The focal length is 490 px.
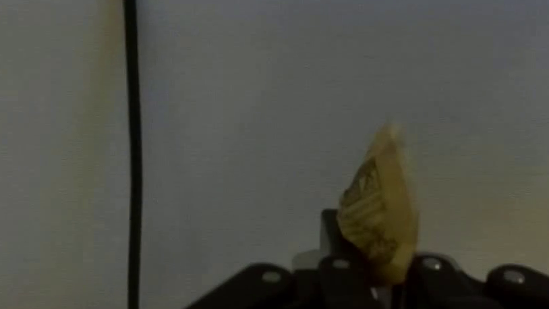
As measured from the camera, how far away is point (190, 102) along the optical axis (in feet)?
0.842

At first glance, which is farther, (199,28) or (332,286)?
(199,28)

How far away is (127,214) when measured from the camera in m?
0.273

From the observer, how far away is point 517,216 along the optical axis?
244 mm

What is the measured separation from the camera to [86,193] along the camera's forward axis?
10.81 inches

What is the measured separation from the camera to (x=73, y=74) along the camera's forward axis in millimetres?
263

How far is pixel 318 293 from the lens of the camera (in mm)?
119

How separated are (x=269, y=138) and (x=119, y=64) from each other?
87 millimetres

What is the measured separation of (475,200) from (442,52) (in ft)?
0.245

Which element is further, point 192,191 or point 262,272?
point 192,191

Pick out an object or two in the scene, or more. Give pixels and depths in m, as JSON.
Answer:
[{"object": "small paper packet", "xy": [377, 211], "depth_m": 0.142}]

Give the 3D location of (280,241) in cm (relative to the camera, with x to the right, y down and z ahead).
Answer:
(0.3, 4.7, 26.4)

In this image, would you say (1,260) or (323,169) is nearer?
(323,169)

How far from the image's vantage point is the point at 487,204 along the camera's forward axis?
245 mm

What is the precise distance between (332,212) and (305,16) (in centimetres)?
11.7

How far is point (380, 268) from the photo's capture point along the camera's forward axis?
13.8cm

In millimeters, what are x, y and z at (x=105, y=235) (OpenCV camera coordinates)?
(-96, 46, 278)

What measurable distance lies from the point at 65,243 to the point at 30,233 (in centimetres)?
2.2
